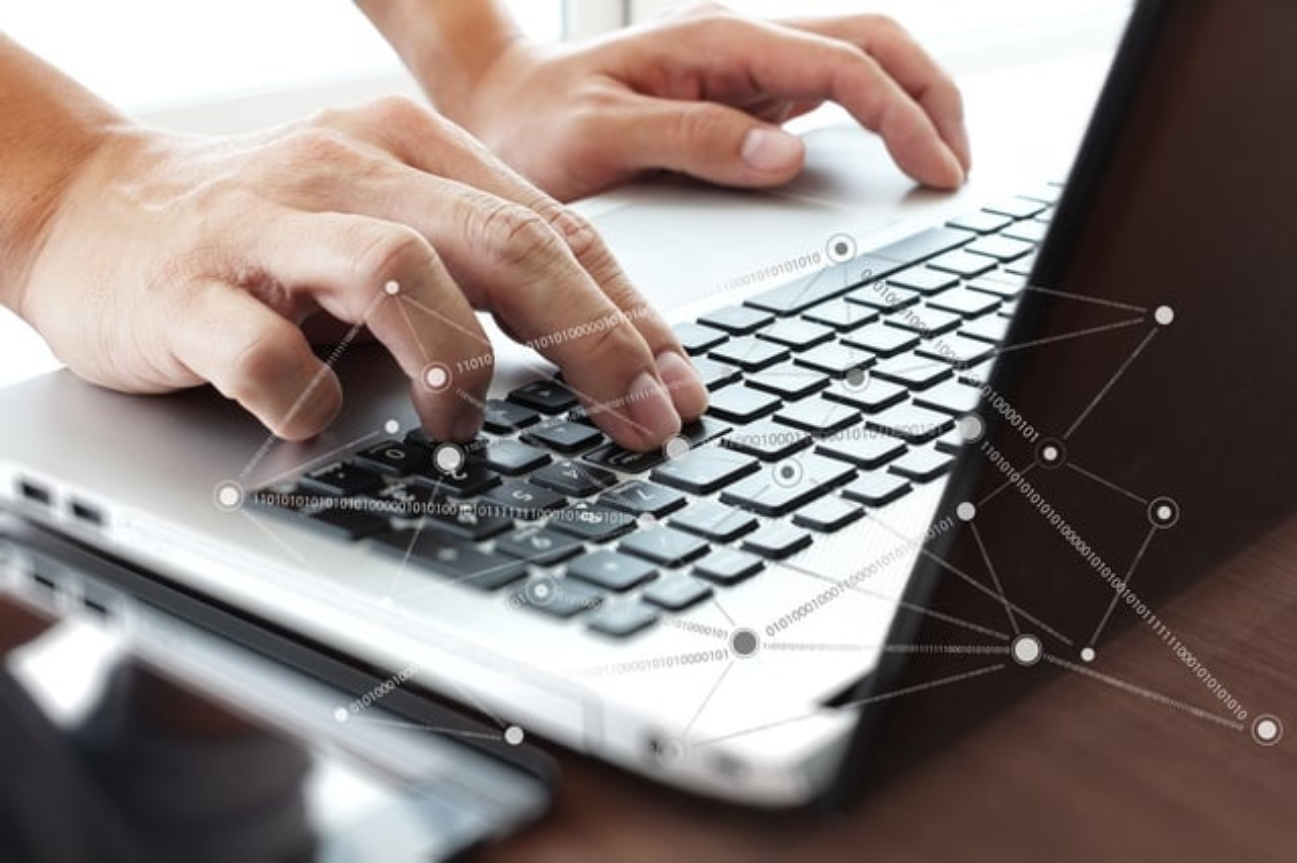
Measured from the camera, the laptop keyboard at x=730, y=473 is 744 mm away.
